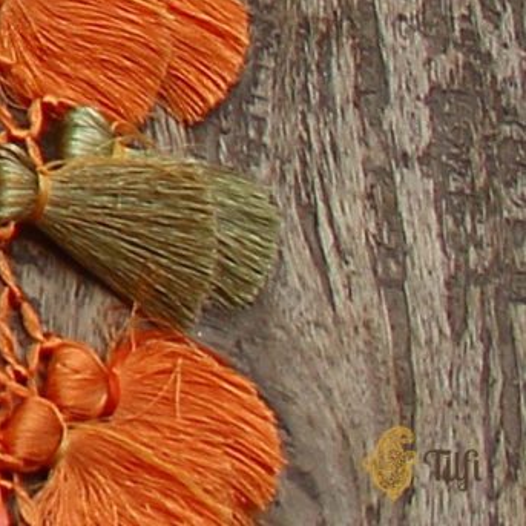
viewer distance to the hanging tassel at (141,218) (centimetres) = 44.0
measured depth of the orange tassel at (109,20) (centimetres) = 45.1
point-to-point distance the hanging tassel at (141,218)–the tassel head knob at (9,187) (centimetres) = 2.2
